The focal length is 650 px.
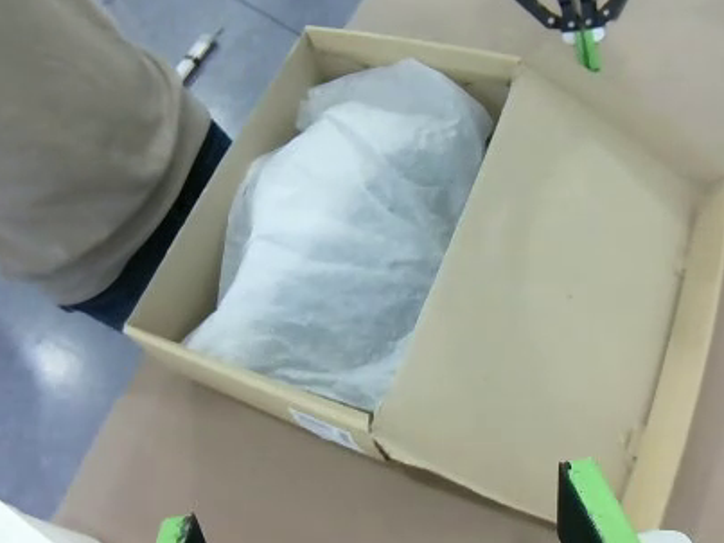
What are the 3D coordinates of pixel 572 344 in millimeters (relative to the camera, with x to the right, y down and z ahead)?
(158, 53, 469)

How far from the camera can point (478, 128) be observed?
21.83 inches

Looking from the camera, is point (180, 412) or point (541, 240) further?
point (180, 412)

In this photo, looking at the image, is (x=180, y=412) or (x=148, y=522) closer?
(x=148, y=522)

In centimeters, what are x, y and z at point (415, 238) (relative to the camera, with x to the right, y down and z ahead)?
(4.1, -2.6, 49.9)

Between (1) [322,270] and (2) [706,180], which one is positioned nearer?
(1) [322,270]

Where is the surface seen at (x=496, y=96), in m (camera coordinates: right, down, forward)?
(0.122, -0.158, 0.567)

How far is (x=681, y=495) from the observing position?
1.469 feet

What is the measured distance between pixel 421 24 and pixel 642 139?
1.001 feet

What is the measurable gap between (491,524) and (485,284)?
186mm

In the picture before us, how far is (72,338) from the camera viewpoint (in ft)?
5.858

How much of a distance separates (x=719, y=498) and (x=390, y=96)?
0.422 metres

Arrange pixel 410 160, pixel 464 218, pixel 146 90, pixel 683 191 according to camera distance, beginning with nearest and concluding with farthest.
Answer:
1. pixel 464 218
2. pixel 410 160
3. pixel 683 191
4. pixel 146 90

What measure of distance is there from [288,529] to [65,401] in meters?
1.439

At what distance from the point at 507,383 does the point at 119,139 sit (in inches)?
19.77

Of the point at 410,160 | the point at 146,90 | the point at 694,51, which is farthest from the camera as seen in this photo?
the point at 146,90

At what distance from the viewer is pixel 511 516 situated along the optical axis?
472 millimetres

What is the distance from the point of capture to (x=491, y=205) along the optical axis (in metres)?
0.470

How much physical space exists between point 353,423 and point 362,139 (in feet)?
0.743

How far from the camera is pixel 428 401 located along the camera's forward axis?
41.9 centimetres

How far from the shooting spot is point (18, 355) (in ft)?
5.939

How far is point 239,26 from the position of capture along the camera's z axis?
2.180 m

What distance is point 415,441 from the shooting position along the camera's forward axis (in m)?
0.404
